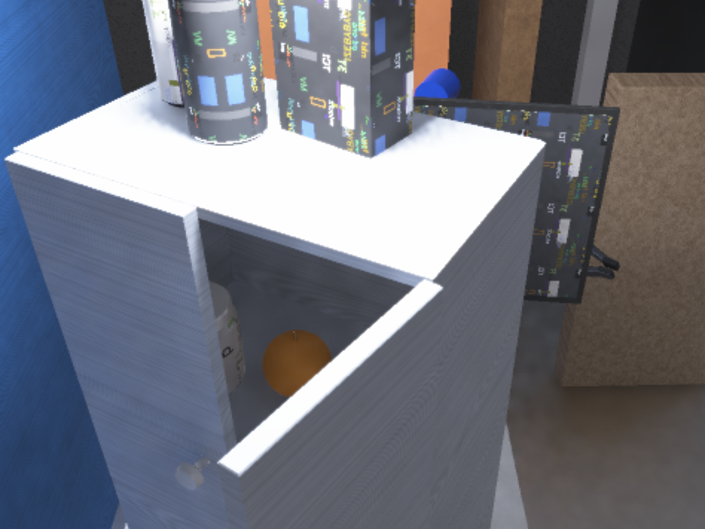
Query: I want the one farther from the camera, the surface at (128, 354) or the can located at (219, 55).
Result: The more distant is the surface at (128, 354).
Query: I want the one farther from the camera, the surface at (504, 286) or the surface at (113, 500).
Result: The more distant is the surface at (113, 500).
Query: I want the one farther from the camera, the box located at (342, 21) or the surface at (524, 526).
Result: The more distant is the surface at (524, 526).
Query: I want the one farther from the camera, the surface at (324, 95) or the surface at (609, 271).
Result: The more distant is the surface at (609, 271).
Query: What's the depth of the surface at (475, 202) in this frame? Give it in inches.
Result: Its depth is about 21.4 inches.
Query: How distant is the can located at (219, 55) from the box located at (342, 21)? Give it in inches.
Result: I'd say 3.9 inches.
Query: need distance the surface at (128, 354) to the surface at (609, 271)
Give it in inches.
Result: I'd say 32.7 inches.
